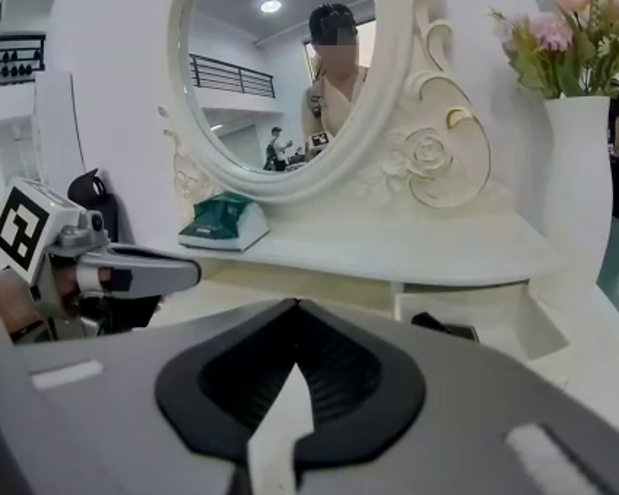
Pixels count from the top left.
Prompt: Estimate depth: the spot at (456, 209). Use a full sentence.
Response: In this image, the depth of the spot at (456, 209) is roughly 27.3 cm.

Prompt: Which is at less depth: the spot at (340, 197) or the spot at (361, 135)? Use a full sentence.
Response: Looking at the spot at (340, 197) and the spot at (361, 135), the camera sits closer to the spot at (361, 135).

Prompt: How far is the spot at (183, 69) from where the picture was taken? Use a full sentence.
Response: The camera is separated from the spot at (183, 69) by 36.2 cm.

